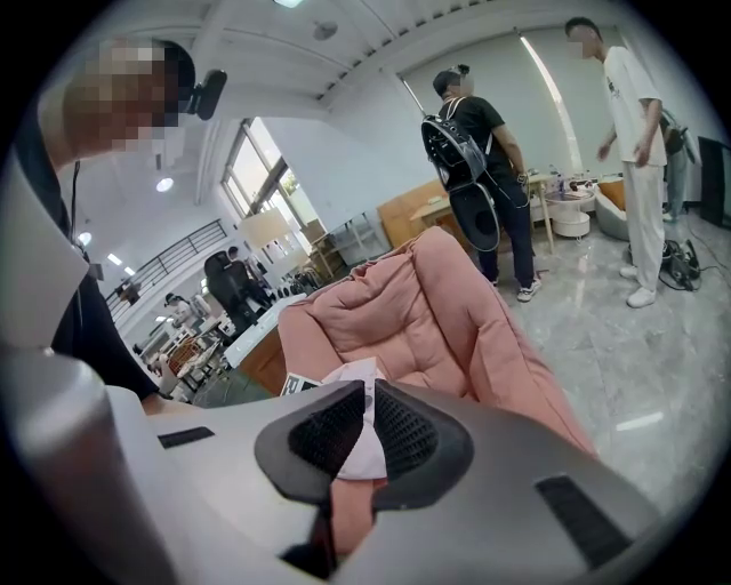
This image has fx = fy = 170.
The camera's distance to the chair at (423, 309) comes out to 0.5 metres.
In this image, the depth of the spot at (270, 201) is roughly 3.7 metres.
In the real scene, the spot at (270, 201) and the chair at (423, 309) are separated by 4.8 metres, point to point.
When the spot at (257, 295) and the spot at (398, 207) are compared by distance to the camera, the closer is the spot at (257, 295).
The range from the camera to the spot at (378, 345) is 0.5 metres.
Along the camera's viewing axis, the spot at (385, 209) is 2.5 metres out.
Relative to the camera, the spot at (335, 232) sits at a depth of 3.1 metres.
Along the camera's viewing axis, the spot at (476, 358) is 0.4 metres out.
